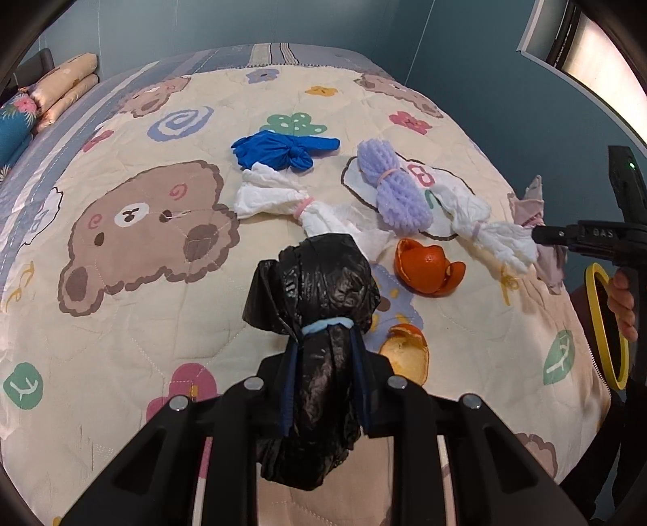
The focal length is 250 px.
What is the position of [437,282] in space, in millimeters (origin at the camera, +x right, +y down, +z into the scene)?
(99, 7, 201)

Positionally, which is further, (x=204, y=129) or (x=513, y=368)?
(x=204, y=129)

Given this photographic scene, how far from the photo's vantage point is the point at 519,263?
20.0 centimetres

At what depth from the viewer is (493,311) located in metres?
0.210

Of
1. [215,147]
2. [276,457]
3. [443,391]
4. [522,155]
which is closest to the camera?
[276,457]

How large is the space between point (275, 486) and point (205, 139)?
389 millimetres

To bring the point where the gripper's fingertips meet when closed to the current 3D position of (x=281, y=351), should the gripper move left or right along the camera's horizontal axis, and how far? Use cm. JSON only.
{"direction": "left", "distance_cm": 3.0}

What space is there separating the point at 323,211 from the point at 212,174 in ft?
0.480

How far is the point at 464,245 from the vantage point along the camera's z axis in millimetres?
253

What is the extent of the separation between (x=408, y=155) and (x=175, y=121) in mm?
378

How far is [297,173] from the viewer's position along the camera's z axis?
269mm

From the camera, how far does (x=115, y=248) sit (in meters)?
0.190

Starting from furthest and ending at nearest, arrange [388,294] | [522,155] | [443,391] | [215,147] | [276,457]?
[522,155], [215,147], [388,294], [443,391], [276,457]

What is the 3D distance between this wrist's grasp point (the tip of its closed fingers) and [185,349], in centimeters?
11.1

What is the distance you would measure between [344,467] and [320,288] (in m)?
0.128

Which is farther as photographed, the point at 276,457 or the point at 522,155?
the point at 522,155

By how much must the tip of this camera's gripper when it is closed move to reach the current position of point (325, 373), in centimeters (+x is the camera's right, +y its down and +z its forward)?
(0.1, 0.4, -3.7)

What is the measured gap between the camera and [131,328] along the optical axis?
0.161 metres

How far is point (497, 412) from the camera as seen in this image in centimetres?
15.6

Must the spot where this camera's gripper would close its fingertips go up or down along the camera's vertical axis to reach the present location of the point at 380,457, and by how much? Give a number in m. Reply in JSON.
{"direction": "down", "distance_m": 0.094}

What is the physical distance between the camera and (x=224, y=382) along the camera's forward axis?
0.505 feet

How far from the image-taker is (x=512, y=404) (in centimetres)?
16.0

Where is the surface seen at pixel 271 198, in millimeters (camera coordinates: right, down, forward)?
(-48, -70, 218)

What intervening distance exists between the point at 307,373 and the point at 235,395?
1.38 inches

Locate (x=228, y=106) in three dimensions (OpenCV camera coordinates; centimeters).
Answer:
(-16.2, -28.8, 33.0)

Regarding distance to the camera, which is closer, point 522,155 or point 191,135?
point 191,135

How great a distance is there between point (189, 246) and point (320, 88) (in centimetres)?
40.2
